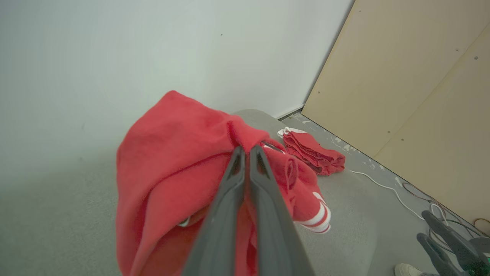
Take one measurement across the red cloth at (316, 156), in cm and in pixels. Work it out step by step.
Physical span ≈ 17.9 cm
Edge pixels: (283, 135), (340, 171)
Span in the image = √((340 - 283)² + (171 - 135)²) = 67 px
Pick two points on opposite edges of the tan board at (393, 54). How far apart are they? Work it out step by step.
Physical span ≈ 52.6 cm
Edge pixels: (347, 17), (434, 88)
Span in the image = √((434 - 347)² + (88 - 17)²) = 112 px
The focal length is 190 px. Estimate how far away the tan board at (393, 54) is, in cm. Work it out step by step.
Depth = focal length · physical span / span in the image = 190 · 52.6 / 112 = 89.2 cm
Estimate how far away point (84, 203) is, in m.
0.266
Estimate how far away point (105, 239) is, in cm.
23.7
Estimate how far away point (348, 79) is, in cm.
101.2
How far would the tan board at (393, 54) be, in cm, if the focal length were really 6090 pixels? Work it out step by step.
Depth = focal length · physical span / span in the image = 6090 · 52.6 / 112 = 2860.1 cm
